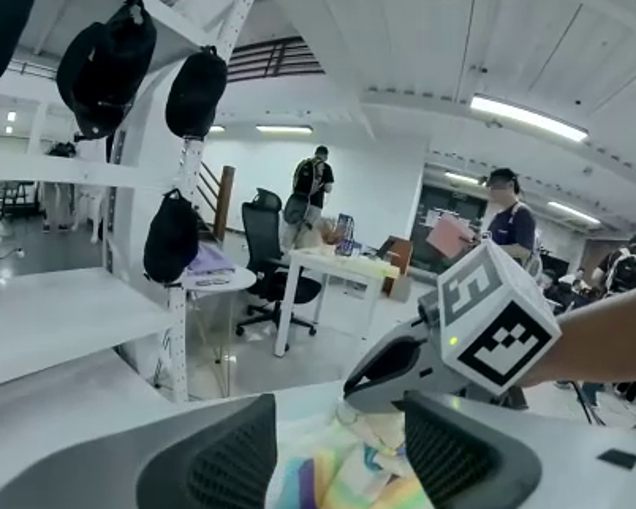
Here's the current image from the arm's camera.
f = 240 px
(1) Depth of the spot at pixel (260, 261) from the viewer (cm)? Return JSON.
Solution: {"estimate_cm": 166}
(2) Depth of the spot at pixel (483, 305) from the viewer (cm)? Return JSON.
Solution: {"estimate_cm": 12}
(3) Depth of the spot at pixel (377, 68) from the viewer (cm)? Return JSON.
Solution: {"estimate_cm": 238}
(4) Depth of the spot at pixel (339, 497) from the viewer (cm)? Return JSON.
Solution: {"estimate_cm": 20}
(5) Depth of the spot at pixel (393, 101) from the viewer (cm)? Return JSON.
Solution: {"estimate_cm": 275}
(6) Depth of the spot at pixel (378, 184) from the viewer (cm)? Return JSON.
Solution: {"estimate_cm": 417}
